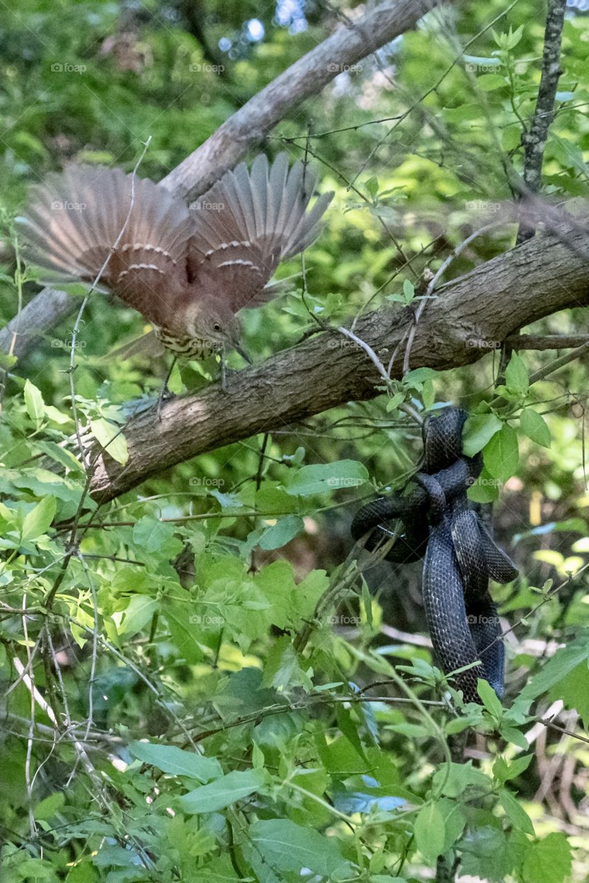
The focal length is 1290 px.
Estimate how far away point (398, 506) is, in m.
1.194
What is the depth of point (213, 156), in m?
1.599
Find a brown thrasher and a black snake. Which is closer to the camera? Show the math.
Brown thrasher: pixel (178, 243), depth ≈ 141.3 cm
Black snake: pixel (447, 555), depth ≈ 113.6 cm
Compare the depths: 113.6 < 141.3
Answer: black snake
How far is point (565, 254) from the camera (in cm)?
113.7
